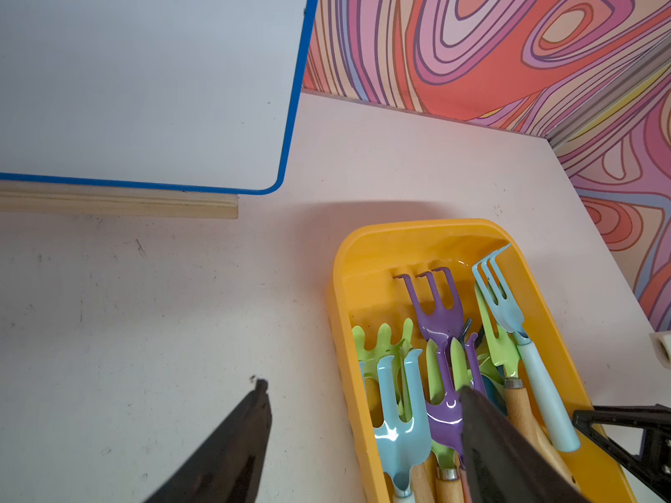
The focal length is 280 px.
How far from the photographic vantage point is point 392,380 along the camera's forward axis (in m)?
0.26

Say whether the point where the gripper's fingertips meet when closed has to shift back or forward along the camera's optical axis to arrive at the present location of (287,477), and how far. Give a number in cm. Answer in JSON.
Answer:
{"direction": "forward", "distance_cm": 12.7}

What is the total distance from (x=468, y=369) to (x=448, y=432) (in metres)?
0.06

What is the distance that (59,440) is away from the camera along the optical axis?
0.634 feet

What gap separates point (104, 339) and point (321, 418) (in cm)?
17.2

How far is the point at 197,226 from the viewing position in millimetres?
273

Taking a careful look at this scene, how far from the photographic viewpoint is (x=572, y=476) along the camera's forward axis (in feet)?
0.88

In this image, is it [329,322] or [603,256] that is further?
[603,256]

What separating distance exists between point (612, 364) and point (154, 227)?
63.9cm

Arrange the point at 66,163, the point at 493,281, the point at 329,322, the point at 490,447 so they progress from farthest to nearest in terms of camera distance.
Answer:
the point at 493,281 > the point at 329,322 > the point at 66,163 > the point at 490,447

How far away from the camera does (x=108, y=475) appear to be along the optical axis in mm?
194

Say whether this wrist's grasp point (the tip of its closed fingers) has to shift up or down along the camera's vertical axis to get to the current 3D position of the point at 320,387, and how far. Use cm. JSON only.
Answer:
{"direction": "down", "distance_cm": 6.4}

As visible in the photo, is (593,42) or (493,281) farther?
(593,42)

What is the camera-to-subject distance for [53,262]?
0.747 feet

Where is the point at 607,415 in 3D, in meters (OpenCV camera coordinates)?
(0.268, 0.151, 0.254)

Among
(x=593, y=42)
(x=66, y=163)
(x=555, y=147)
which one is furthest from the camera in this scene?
(x=555, y=147)

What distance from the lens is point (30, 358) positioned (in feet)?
0.67

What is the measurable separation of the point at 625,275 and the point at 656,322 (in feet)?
0.33

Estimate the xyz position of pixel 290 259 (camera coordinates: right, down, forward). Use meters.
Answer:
(-0.044, 0.008, 0.291)

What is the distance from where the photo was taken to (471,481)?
8.3cm

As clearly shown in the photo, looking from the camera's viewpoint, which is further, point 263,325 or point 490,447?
point 263,325

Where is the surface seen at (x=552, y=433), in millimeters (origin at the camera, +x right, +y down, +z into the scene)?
(219, 172, 265)

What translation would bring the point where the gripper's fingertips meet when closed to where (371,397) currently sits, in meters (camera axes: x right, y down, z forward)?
(0.025, 0.076, 0.161)

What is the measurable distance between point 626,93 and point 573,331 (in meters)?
0.52

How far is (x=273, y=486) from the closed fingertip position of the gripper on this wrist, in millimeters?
176

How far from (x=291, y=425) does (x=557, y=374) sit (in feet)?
0.93

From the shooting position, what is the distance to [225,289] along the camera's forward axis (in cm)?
25.9
